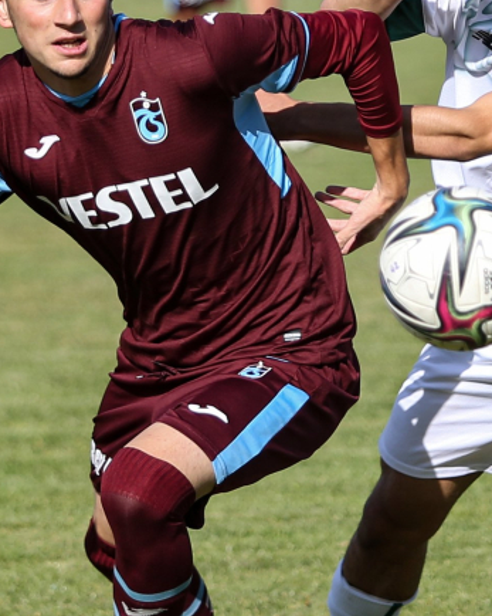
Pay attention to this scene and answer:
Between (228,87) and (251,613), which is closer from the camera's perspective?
(228,87)

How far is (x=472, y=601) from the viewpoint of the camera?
35.0 ft

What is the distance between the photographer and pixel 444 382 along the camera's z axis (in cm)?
880

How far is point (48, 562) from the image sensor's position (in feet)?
37.6

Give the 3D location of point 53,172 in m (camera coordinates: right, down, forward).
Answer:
(-0.42, -0.29, 7.90)

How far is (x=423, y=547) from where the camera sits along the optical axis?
908 cm

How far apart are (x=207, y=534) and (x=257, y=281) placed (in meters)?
3.86

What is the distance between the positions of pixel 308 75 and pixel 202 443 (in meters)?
0.92

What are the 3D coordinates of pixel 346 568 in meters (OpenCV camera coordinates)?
(0.25, 0.65, 9.12)

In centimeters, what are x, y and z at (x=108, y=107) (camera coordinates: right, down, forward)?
(-30, -43, 786)

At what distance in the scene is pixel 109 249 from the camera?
8149 millimetres

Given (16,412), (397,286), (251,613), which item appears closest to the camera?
(397,286)

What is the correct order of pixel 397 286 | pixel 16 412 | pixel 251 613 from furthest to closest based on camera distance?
pixel 16 412, pixel 251 613, pixel 397 286

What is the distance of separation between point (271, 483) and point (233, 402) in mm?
5156

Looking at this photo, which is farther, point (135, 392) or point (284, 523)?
point (284, 523)

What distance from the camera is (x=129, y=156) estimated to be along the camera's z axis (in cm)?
788

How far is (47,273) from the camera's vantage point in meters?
19.2

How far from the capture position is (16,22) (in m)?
7.83

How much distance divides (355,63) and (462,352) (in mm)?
877

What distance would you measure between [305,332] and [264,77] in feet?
2.22

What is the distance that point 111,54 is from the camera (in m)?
7.95

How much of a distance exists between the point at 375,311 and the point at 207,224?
9.46m

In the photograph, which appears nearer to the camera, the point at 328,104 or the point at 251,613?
the point at 328,104
